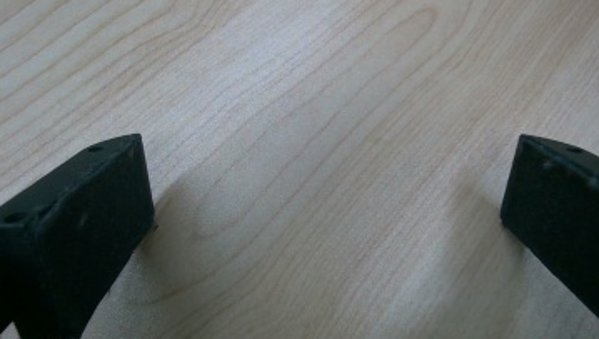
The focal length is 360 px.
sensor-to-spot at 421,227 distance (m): 0.094
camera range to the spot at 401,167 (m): 0.100
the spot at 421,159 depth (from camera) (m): 0.101
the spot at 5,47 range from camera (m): 0.115
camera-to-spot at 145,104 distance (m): 0.107
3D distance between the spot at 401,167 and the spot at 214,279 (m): 0.057
